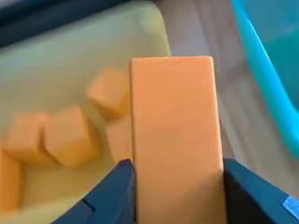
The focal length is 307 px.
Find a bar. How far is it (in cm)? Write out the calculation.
Position in the image: (176, 143)
Opposite edges: (133, 150), (221, 146)
Apparent size = sqrt((221 - 133)^2 + (150 - 146)^2) = 88 px
Actual size: about 2.9 cm
Depth = focal length * actual size / apparent size = 307 * 2.9 / 88 = 10.1 cm
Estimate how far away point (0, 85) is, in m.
0.241
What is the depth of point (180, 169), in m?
0.099
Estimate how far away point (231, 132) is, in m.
0.215
